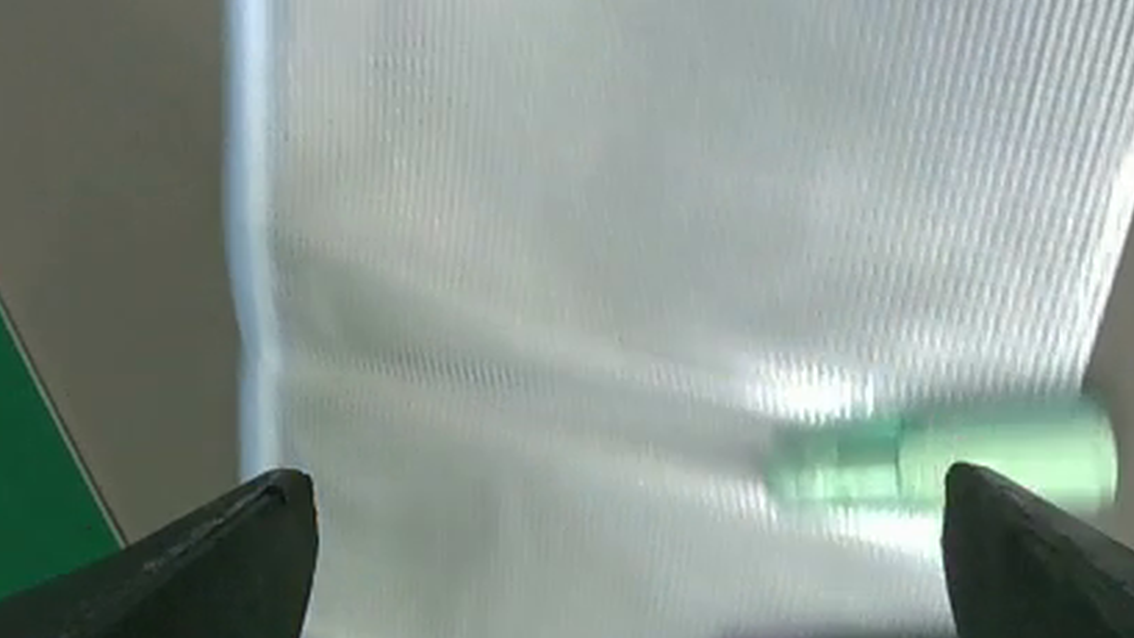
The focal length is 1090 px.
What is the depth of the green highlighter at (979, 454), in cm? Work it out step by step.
Actual size ≈ 8.3 cm
Edges: (774, 454), (1115, 454)
Size in pixels = 1115 - 774 = 341 px
Distance = focal length · actual size / size in pixels = 1090 · 8.3 / 341 = 26.5 cm
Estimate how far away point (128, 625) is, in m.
0.096
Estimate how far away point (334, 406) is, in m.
0.347
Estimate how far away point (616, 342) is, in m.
0.301
